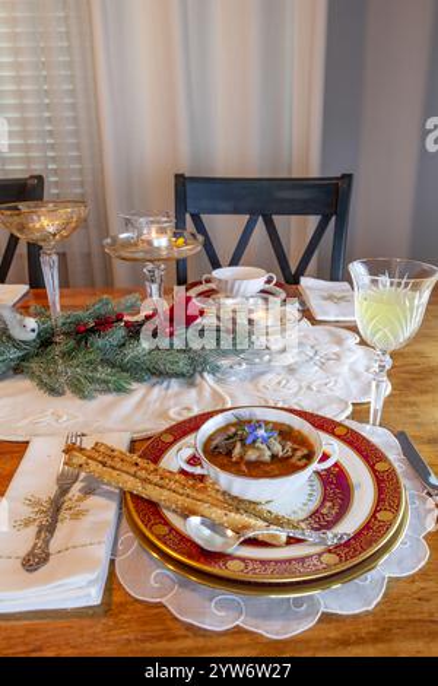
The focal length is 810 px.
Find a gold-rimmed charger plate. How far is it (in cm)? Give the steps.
Location: (273, 588)
Opposite edges: (154, 556), (399, 542)
Size in the image = √((399 - 154)² + (556 - 542)²) = 245 px
True size ≈ 22.5 cm
Depth = focal length × true size / size in the image = 810 × 22.5 / 245 = 74.4 cm
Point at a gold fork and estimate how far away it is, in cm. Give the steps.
Location: (53, 513)
Opposite edges: (31, 571), (81, 434)
Size in the image = √((81 - 31)² + (571 - 434)²) = 146 px
True size ≈ 14.5 cm
Depth = focal length × true size / size in the image = 810 × 14.5 / 146 = 80.4 cm
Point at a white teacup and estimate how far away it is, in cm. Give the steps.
Location: (240, 280)
Opposite edges: (203, 280), (275, 280)
Size in the image = 275 - 203 = 72 px
True size ≈ 12.6 cm
Depth = focal length × true size / size in the image = 810 × 12.6 / 72 = 141.8 cm
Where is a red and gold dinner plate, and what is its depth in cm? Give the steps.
Location: (319, 502)
Opposite edges: (132, 526), (406, 508)
Size in the image = √((406 - 132)² + (526 - 508)²) = 275 px
True size ≈ 27.3 cm
Depth = focal length × true size / size in the image = 810 × 27.3 / 275 = 80.4 cm
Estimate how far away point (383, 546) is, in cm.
78.3
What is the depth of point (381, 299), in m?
1.035
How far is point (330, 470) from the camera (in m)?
0.885
